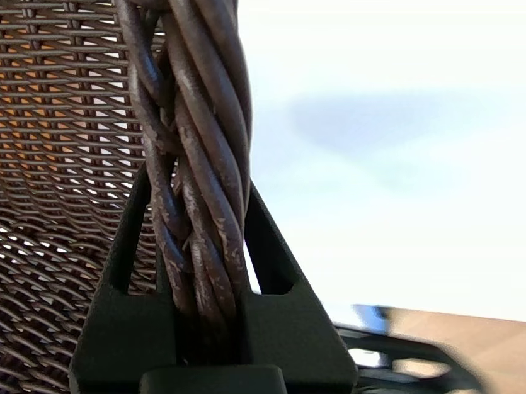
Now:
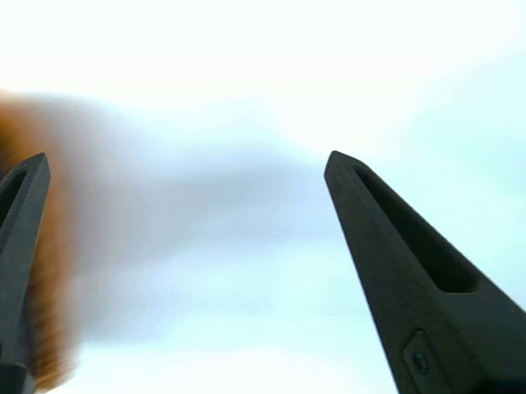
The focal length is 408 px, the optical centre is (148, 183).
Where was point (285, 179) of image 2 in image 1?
[249, 41]
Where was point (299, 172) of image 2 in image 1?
[259, 33]
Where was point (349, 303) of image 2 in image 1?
[307, 144]
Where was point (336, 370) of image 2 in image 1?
[300, 204]
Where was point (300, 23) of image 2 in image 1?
out of view
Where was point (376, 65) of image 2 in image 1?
out of view
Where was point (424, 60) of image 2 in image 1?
out of view
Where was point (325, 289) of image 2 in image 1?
[286, 133]
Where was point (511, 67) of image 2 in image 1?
out of view
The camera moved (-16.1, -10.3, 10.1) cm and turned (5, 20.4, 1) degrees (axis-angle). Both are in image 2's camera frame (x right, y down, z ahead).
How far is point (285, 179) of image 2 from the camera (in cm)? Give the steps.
Same point in image 1: (249, 41)
Lens distortion: small
Without the rotation = (249, 41) rotated by (-5, -20.4, -1) degrees = (99, 82)
Parallax in x = 99 - 285 = -186 px
Pixels from centre = 99 - 148 = -49 px
Depth = (focal length × move right - pixels from centre × move ahead) / parallax = (408 × (-16.1) - (-49) × 10.1) / (-186) = (-6568.8 - (-494.9)) / (-186) = -6073.9 / (-186) = 32.7 cm
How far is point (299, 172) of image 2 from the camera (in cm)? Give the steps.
Same point in image 1: (259, 33)
Lens distortion: small
Without the rotation = (259, 33) rotated by (-5, -20.4, -1) degrees = (108, 76)
Parallax in x = 108 - 299 = -191 px
Pixels from centre = 108 - 148 = -40 px
Depth = (focal length × move right - pixels from centre × move ahead) / parallax = (408 × (-16.1) - (-40) × 10.1) / (-191) = (-6568.8 - (-404)) / (-191) = -6164.8 / (-191) = 32.3 cm
